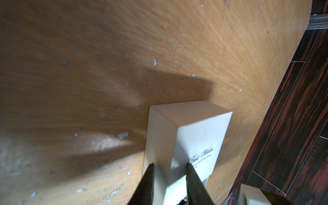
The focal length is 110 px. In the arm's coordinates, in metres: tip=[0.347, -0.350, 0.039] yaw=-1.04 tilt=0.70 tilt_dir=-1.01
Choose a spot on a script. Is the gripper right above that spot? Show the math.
Script: at (202, 155)
Where the gripper would land: (165, 167)
Offset right in the image ≈ 0.029 m
Offset up in the image ≈ 0.005 m
Image right, in the arm's axes = (cos(yaw), sin(yaw)) = (cos(-1.04), sin(-1.04)) = (0.506, -0.862)
Image up, in the arm's axes = (-sin(yaw), cos(yaw)) = (0.862, 0.506)
Move = offset right × image right + offset up × image up = 0.029 × (0.506, -0.862) + 0.005 × (0.862, 0.506) = (0.019, -0.022) m
New position = tip + move = (0.347, -0.350) + (0.019, -0.022) = (0.366, -0.372) m
Distance to move = √(0.019² + (-0.022)²) = 0.029 m
Lined up (within 0.02 m)? 0.029 ≥ 0.02, so no
